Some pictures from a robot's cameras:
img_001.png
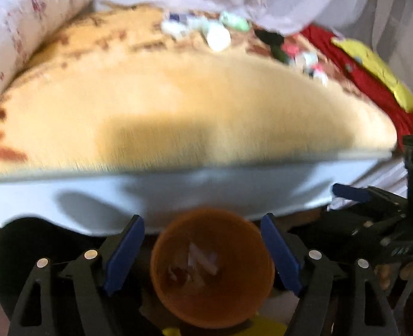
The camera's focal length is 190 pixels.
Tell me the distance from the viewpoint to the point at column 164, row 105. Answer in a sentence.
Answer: The point at column 164, row 105 appears at a camera distance of 160 millimeters.
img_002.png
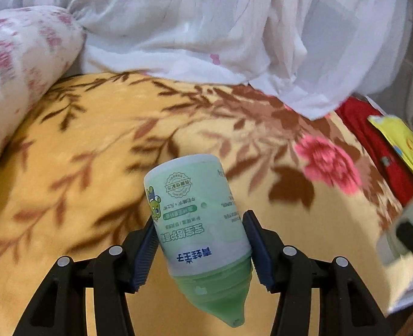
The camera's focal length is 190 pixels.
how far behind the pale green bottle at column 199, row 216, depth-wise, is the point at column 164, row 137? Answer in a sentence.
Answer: From the camera, the point at column 164, row 137 is more distant than the pale green bottle at column 199, row 216 by 210 millimeters.
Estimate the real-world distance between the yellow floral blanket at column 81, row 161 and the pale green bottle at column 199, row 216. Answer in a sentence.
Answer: The distance from the yellow floral blanket at column 81, row 161 to the pale green bottle at column 199, row 216 is 227 millimeters.
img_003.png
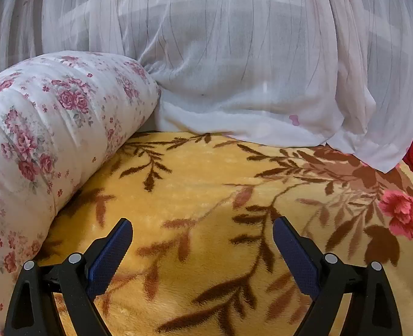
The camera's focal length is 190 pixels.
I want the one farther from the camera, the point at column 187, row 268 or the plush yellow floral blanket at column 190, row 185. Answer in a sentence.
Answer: Seen from the camera, of the point at column 187, row 268 and the plush yellow floral blanket at column 190, row 185 the further one is the plush yellow floral blanket at column 190, row 185.
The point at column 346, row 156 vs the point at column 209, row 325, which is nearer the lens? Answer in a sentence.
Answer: Weighing the point at column 346, row 156 against the point at column 209, row 325 for camera distance, the nearer is the point at column 209, row 325.
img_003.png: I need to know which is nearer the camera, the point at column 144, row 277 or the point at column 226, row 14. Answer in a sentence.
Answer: Looking at the point at column 144, row 277 and the point at column 226, row 14, the camera sits closer to the point at column 144, row 277.
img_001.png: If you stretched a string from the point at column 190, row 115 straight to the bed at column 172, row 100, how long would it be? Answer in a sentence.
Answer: The point at column 190, row 115 and the bed at column 172, row 100 sit about 23 millimeters from each other.
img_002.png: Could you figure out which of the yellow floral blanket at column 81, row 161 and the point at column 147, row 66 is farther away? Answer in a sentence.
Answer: Measured from the camera, the farther of the yellow floral blanket at column 81, row 161 and the point at column 147, row 66 is the point at column 147, row 66.
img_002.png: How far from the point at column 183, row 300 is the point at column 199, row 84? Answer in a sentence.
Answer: The estimated distance from the point at column 183, row 300 to the point at column 199, row 84 is 454 millimeters.
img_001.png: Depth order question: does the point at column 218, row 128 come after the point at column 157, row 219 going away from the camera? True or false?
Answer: False
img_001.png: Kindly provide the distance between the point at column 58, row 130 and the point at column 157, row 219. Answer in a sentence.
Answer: The point at column 157, row 219 lies at a distance from the point at column 58, row 130 of about 322 millimeters.
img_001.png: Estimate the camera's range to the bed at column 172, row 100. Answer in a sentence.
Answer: Along the camera's viewing axis, the bed at column 172, row 100 is 163 millimeters out.
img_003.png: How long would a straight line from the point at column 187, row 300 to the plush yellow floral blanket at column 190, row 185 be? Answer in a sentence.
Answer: The distance of the point at column 187, row 300 from the plush yellow floral blanket at column 190, row 185 is about 198 millimeters.
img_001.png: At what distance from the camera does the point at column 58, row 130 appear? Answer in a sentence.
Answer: The point at column 58, row 130 is at a depth of 127 millimeters.
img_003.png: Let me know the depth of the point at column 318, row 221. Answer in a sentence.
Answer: The point at column 318, row 221 lies at roughly 237 millimeters from the camera.
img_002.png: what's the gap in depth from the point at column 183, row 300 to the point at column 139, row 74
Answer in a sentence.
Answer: The camera's distance to the point at column 139, row 74 is greater than its distance to the point at column 183, row 300 by 293 millimeters.
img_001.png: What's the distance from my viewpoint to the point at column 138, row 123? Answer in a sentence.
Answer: The range from the camera to the point at column 138, row 123 is 153 millimeters.
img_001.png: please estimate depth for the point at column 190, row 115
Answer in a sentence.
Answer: In camera coordinates, the point at column 190, row 115 has a depth of 164 millimeters.
